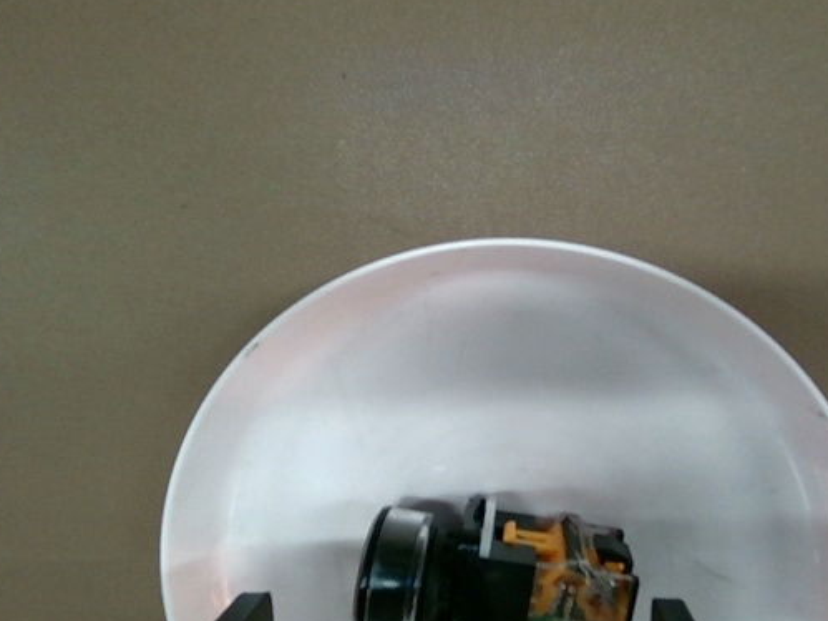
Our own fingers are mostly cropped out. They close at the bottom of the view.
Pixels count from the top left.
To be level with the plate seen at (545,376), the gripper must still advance 12 millimeters.
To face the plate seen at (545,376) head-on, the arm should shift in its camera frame up.
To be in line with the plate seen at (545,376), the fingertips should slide 20 millimeters to the right.
